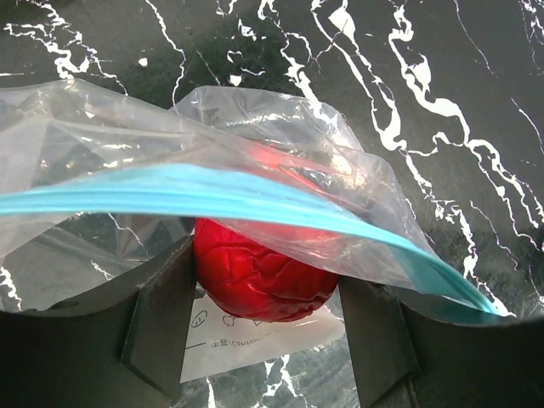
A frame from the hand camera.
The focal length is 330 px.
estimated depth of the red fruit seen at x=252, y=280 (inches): 4.6
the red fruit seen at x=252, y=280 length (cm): 5.1
